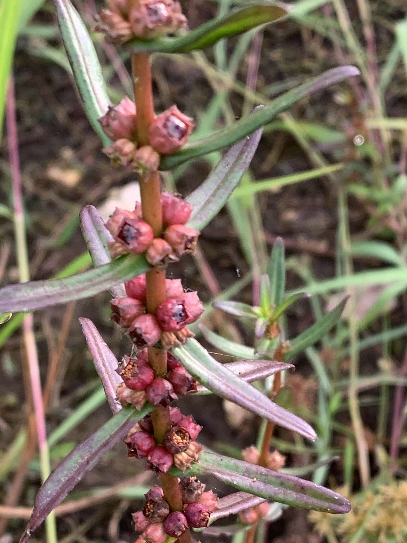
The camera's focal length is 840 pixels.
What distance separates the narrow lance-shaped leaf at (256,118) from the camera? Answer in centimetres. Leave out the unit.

8.5

